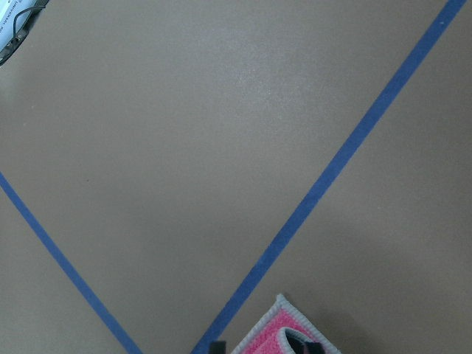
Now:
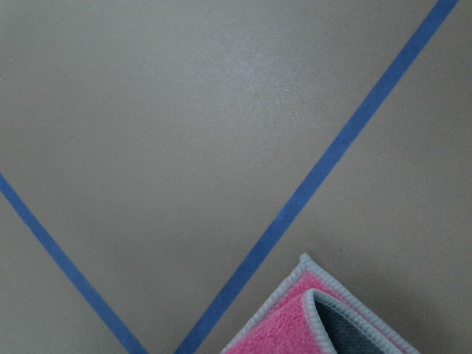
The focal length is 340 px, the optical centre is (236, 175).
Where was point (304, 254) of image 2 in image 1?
[280, 295]
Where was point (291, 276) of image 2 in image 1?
[269, 313]
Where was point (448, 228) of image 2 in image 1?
[394, 278]
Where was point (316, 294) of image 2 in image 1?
[288, 332]
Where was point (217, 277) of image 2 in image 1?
[211, 310]
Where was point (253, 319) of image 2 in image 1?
[238, 346]
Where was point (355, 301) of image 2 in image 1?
[319, 335]
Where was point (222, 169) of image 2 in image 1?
[214, 217]
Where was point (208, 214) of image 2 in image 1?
[202, 256]
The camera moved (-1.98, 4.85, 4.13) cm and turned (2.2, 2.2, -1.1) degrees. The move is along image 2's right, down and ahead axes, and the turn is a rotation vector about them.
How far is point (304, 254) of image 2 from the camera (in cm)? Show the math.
Same point in image 1: (280, 295)
Lens distortion: small
With the camera's turn undone = (280, 295) rotated by (-2.2, -2.2, 1.1) degrees = (265, 310)
Disparity in y = 310 - 254 = 56 px
Pixels from centre = 310 - 175 = 135 px
Depth = (focal length × move down - pixels from centre × move ahead) / disparity = (340 × 4.85 - 135 × 4.13) / 56 = (1649 - 557.55) / 56 = 1091.45 / 56 = 19.5 cm
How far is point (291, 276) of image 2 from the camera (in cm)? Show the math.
Same point in image 1: (269, 313)
Lens distortion: small
With the camera's turn undone = (269, 313) rotated by (-2.2, -2.2, 1.1) degrees = (253, 329)
Disparity in y = 329 - 276 = 53 px
Pixels from centre = 329 - 175 = 154 px
Depth = (focal length × move down - pixels from centre × move ahead) / disparity = (340 × 4.85 - 154 × 4.13) / 53 = (1649 - 636.02) / 53 = 1012.98 / 53 = 19.1 cm
